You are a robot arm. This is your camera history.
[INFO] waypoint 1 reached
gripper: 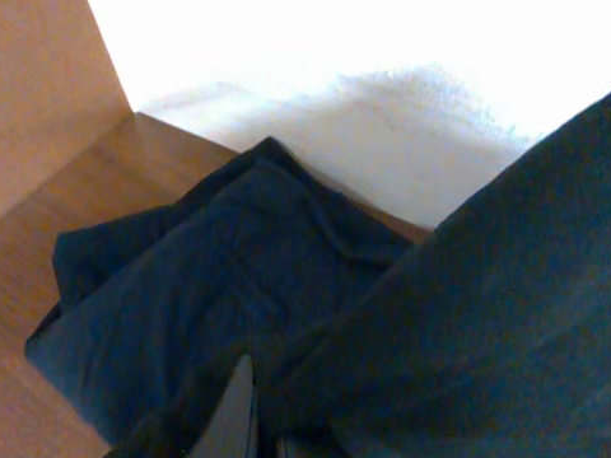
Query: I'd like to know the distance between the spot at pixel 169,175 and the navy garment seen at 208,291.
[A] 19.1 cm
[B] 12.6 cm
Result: [A]
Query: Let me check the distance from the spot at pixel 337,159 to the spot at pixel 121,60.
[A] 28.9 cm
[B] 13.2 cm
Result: [A]
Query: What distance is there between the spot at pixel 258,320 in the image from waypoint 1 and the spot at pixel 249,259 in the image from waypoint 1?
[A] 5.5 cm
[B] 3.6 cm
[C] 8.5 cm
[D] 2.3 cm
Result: [A]
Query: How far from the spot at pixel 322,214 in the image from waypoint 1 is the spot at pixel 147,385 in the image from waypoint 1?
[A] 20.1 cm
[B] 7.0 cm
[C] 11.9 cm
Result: [A]
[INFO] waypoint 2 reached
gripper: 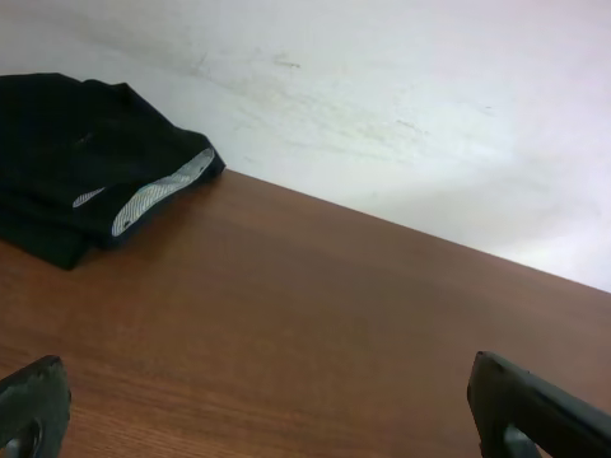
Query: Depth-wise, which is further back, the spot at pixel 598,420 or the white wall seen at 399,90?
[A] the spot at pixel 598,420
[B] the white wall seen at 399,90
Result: [B]
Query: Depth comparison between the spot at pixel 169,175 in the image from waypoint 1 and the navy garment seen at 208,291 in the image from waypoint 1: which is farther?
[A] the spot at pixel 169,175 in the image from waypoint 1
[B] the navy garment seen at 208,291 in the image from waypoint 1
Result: [A]
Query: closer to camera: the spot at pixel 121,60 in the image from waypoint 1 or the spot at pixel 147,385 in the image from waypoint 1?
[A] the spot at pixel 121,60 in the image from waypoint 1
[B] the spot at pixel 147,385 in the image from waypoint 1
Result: [B]
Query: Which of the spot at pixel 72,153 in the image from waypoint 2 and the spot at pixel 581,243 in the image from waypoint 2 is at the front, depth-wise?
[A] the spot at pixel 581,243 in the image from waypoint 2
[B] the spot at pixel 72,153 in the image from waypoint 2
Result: [B]
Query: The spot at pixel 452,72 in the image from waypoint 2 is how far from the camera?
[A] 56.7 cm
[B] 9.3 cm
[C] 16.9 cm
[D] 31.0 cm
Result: [A]
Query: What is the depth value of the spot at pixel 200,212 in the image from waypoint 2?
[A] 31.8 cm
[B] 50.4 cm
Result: [B]
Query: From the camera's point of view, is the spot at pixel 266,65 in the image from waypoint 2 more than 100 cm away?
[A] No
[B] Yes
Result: [A]
